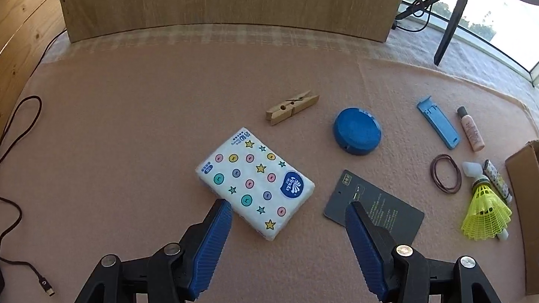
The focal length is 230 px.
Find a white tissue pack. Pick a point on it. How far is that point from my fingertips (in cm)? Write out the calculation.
Where the fingertips would meet: pixel (287, 200), depth ≈ 13.1 cm
White tissue pack: pixel (254, 183), depth ≈ 13.9 cm
Forward = object depth − fingertip depth = 13.9 − 13.1 = 0.8 cm
Right of the fingertips ≈ -2.0 cm
Down from the fingertips ≈ -0.8 cm
Total distance = √(forward² + right² + down²) = √(0.8² + (-2.0)² + (-0.8)²) = 2.3 cm
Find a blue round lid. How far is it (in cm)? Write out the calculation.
Pixel: (357, 131)
Opposite edges: (342, 110), (371, 152)
Apparent size = √((371 − 342)² + (152 − 110)²) = 51 px
True size ≈ 4.5 cm
Distance = focal length × true size ÷ apparent size = 230 × 4.5 ÷ 51 = 20.3 cm
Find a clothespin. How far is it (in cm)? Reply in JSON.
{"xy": [292, 107], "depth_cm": 19.4}
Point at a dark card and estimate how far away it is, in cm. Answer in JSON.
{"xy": [374, 209], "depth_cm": 17.4}
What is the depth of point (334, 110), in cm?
21.7
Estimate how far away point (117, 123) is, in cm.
16.2
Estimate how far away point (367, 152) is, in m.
0.194
